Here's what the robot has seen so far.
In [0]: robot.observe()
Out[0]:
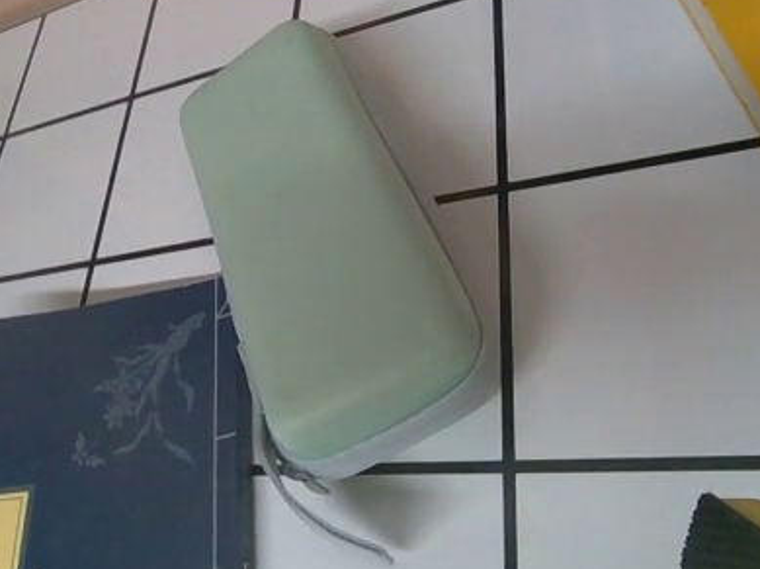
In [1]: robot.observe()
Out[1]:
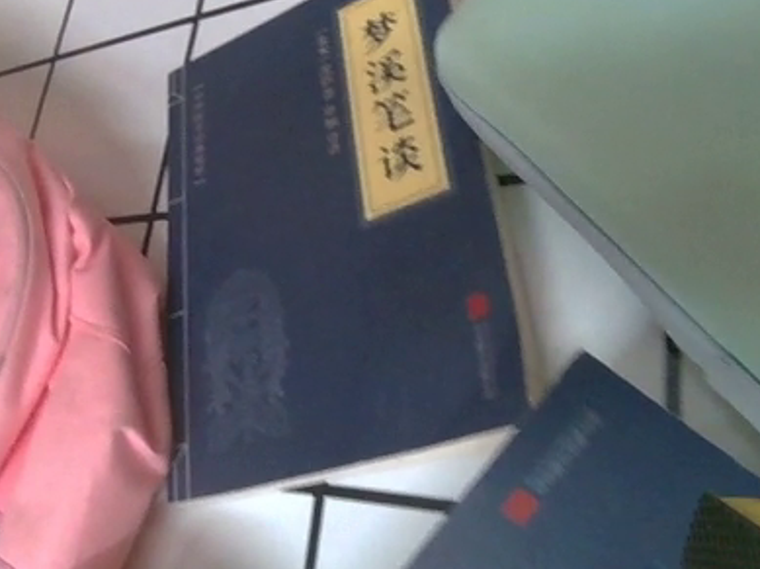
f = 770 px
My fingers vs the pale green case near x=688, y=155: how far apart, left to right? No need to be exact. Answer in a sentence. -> The TCP must translate sideways to align with the pale green case near x=688, y=155, by 9cm right.
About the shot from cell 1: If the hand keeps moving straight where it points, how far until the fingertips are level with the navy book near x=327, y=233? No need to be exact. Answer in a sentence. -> Counting only the direction the gripper points, the navy book near x=327, y=233 is ahead of the jaw tips by 17cm.
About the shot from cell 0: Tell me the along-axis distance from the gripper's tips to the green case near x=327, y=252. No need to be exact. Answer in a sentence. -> Moving straight along its axis, the tool tip reaches the level of the green case near x=327, y=252 after 16cm.
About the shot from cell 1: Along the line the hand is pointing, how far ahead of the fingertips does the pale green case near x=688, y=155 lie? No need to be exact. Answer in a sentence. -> The pale green case near x=688, y=155 lies ahead of the gripper tips, along the gripper axis, by 10cm.
